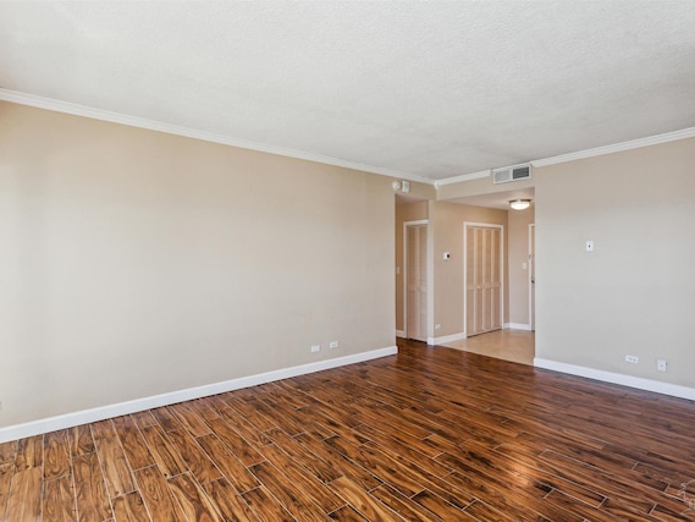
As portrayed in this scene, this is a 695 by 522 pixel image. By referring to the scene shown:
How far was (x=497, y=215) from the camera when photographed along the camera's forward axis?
7.70m

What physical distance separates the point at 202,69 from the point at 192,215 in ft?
5.51

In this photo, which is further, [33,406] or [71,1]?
[33,406]

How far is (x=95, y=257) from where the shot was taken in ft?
11.4

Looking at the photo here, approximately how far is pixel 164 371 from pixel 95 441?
84cm

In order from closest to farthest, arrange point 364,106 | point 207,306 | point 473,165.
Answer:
point 364,106 → point 207,306 → point 473,165

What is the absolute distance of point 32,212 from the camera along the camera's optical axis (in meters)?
3.20

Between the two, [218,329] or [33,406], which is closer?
[33,406]

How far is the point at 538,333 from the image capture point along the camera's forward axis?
511 centimetres

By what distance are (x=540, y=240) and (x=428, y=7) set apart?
3.93m

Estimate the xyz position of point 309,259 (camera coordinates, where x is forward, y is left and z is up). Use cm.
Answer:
(489, 49, 2)

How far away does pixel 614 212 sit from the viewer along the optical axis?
4.40 metres

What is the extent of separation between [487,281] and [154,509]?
6690mm

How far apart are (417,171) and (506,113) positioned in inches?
94.0

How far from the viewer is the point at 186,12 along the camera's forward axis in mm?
2077

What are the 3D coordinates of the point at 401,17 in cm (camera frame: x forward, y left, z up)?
(210, -31, 137)

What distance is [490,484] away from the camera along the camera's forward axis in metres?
2.43

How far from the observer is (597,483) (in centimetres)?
243

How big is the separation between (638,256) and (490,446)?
3.01m

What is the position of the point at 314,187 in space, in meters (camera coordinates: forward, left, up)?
(4.93, 0.43, 0.97)

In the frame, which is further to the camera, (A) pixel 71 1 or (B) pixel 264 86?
(B) pixel 264 86

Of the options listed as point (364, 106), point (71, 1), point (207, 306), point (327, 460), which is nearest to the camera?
point (71, 1)

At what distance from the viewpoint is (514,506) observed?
2207 mm
